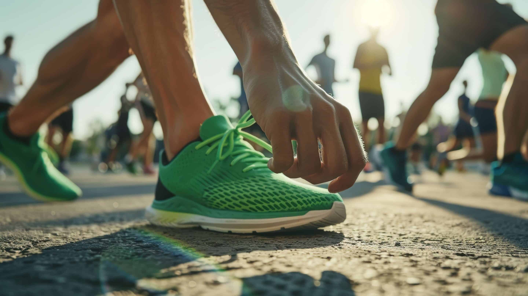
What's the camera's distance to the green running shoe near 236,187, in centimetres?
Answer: 70.1 cm
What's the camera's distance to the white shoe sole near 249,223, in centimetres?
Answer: 67.4 cm
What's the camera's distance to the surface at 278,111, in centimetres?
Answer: 50.2 cm
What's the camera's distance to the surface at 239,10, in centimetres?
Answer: 60.4 cm
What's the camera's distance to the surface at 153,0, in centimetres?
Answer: 78.2 cm
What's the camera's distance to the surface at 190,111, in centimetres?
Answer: 78.3 cm
